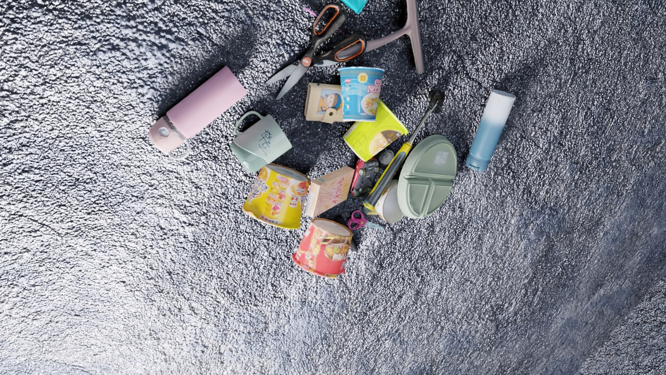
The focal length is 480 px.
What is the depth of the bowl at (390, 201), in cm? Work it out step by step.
Opposite edges: (390, 181), (396, 222)
Real span parallel to the image plane ~ 10.5 cm
Span in pixels = sqrt((396 - 390)**2 + (222 - 181)**2) = 41 px
Distance = focal length * real span / span in pixels = 480 * 10.5 / 41 = 122.9 cm
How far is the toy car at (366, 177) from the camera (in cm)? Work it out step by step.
Opposite edges: (370, 159), (362, 196)
Real span parallel to the image plane ~ 9.4 cm
Span in pixels = sqrt((370 - 362)**2 + (196 - 159)**2) = 38 px
Distance = focal length * real span / span in pixels = 480 * 9.4 / 38 = 118.7 cm
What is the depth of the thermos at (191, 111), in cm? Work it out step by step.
Opposite edges: (154, 145), (236, 78)
Real span parallel to the image plane ~ 20.2 cm
Span in pixels = sqrt((236 - 154)**2 + (145 - 78)**2) = 106 px
Distance = focal length * real span / span in pixels = 480 * 20.2 / 106 = 91.5 cm
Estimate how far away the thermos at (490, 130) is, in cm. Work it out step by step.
Opposite edges: (504, 91), (472, 169)
Real span parallel to the image plane ~ 22.4 cm
Span in pixels = sqrt((504 - 472)**2 + (169 - 91)**2) = 84 px
Distance = focal length * real span / span in pixels = 480 * 22.4 / 84 = 128.0 cm
